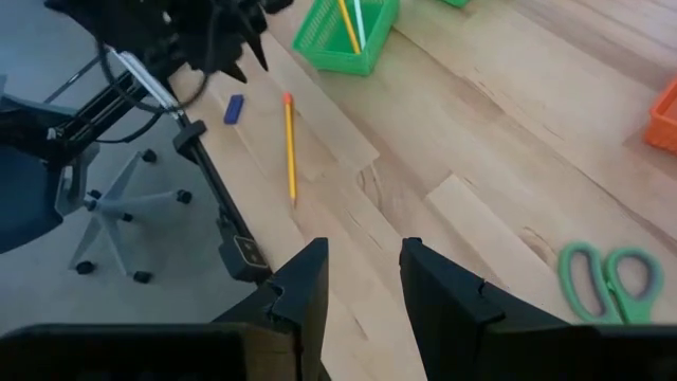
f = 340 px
Given 780 mm, is the spot at (172,197) nearer the camera than that?
Answer:
No.
Which one's nearer, the spot at (656,109) or the spot at (139,322)?
Answer:
spot at (656,109)
In this picture, how far from the camera is the spot at (345,147)? Answer in mm. No need to be exact. Digits only.
Answer:
450
Does the spot at (194,39) lie beyond 100 mm of the camera?
Answer:
Yes.
Is the spot at (635,165) nearer than 200 mm to the camera or not?
Answer:
No.
In this picture, how far from the camera is the spot at (162,220)? Answer in mm. No need to be exact. Digits only.
Answer:
1630
